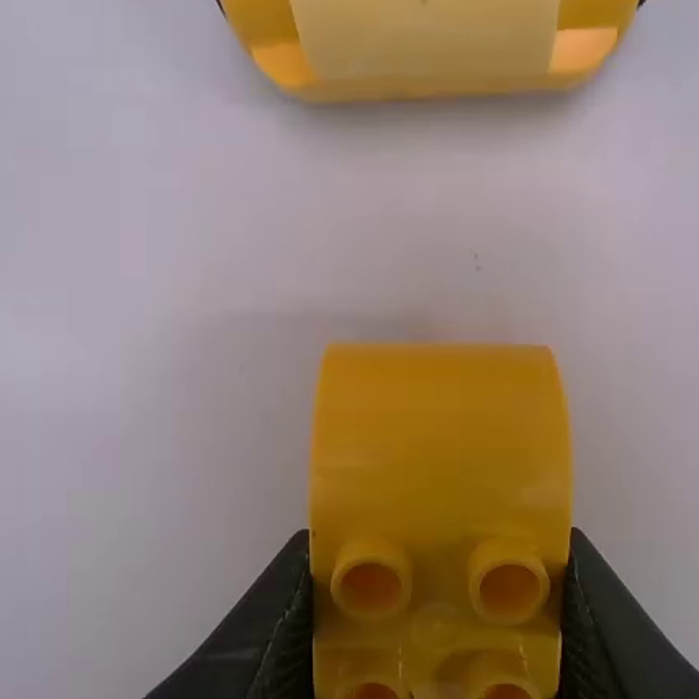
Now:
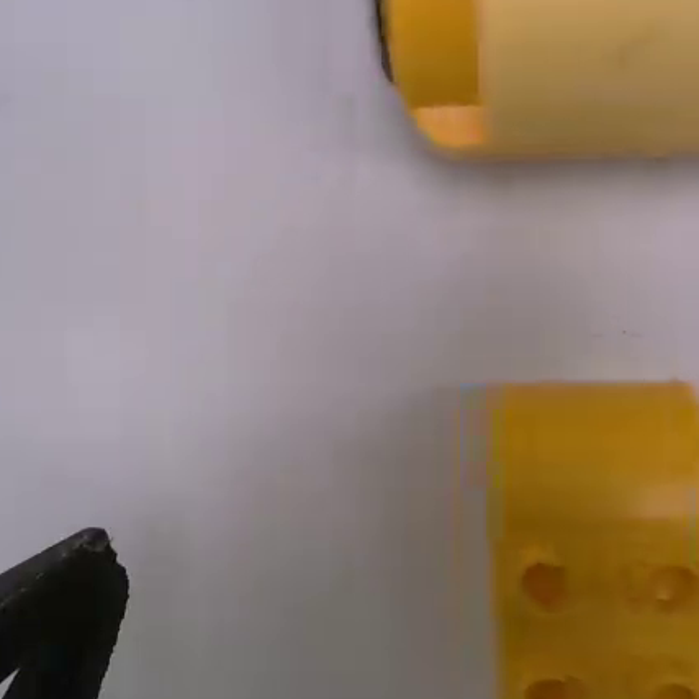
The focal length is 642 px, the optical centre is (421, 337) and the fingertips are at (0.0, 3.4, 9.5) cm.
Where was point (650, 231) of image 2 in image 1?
[499, 170]
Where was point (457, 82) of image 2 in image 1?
[282, 18]
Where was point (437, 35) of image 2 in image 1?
out of view
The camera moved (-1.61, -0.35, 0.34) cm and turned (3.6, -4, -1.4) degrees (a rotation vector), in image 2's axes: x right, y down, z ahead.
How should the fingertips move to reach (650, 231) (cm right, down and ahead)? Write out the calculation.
In image 1: (499, 170)
Lens distortion: small
With the camera's turn undone = (499, 170) rotated by (-3.6, 4, 1.4) degrees = (547, 213)
Parallax in x = 547 - 650 = -103 px
Pixels from centre = 547 - 421 = 126 px
Depth = (focal length * move right - pixels from centre * move ahead) / parallax = (642 * (-1.61) - 126 * 0.34) / (-103) = (-1033.62 - 42.84) / (-103) = -1076.46 / (-103) = 10.5 cm
Right of the camera = (x - centre x) * depth / focal length = (650 - 421) * 10.5 / 642 = 3.7 cm
Down from the camera = (y - centre y) * depth / focal length = (231 - 337) * 10.5 / 642 = -1.7 cm
From the fingertips = (right, down, depth) - fingertips = (3.7, -1.7, 10.5) - (0.0, 3.4, 9.5) = (3.7, -5.1, 1.0) cm
Between the fingers? no
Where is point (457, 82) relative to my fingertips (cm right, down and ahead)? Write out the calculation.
In image 1: (282, 18)
Lens distortion: small
With the camera's turn undone = (282, 18) rotated by (-3.6, 4, 1.4) degrees = (339, 68)
Parallax in x = 339 - 457 = -118 px
Pixels from centre = 339 - 421 = -82 px
Depth = (focal length * move right - pixels from centre * move ahead) / parallax = (642 * (-1.61) - (-82) * 0.34) / (-118) = (-1033.62 - (-27.88)) / (-118) = -1005.74 / (-118) = 8.5 cm
Right of the camera = (x - centre x) * depth / focal length = (457 - 421) * 8.5 / 642 = 0.5 cm
Down from the camera = (y - centre y) * depth / focal length = (82 - 337) * 8.5 / 642 = -3.4 cm
From the fingertips = (right, down, depth) - fingertips = (0.5, -3.4, 8.5) - (0.0, 3.4, 9.5) = (0.5, -6.8, -1.0) cm
Between the fingers? no
